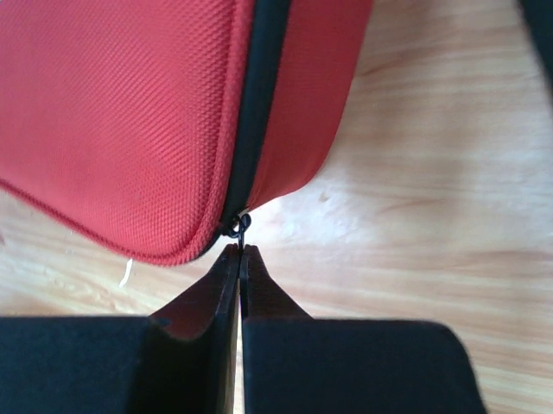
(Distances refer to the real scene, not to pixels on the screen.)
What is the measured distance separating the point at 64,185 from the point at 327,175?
12.5 cm

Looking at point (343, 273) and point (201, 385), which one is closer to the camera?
point (201, 385)

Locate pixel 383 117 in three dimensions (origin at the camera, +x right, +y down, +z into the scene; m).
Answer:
(0.050, -0.043, 0.179)

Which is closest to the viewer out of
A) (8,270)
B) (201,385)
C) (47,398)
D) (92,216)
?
(47,398)

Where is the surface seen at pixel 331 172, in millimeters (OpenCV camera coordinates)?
(29, -18, 198)

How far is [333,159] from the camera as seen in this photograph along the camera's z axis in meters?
0.195

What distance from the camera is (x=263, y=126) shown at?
105 mm

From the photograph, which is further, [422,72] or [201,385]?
[422,72]

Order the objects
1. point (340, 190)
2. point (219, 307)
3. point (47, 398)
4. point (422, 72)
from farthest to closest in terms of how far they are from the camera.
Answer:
point (340, 190) → point (422, 72) → point (219, 307) → point (47, 398)

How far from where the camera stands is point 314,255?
21.5 centimetres

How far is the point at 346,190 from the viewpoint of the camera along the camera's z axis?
0.643 ft

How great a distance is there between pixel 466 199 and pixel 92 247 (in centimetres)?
28.9

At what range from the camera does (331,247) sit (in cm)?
20.9

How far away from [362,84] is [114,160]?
120 millimetres

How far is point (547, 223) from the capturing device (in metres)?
0.159

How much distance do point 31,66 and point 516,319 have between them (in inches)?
8.98

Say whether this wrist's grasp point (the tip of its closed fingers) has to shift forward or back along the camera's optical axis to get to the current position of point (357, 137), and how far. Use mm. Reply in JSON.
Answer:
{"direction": "forward", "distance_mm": 38}

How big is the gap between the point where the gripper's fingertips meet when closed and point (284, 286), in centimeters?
8.9

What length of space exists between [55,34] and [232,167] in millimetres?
79

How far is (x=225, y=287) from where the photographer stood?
9.6cm

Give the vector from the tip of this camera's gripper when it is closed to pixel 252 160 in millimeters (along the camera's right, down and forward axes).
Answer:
(7, -32, -41)

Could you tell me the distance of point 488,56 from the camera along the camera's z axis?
0.505ft

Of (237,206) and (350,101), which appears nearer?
(237,206)

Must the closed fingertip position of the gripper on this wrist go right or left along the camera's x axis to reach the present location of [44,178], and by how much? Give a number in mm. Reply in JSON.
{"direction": "left", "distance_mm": 76}

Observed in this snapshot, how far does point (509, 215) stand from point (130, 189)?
0.155m

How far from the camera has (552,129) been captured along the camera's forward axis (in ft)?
0.494

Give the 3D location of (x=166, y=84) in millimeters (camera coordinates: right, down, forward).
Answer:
(-31, -34, 102)
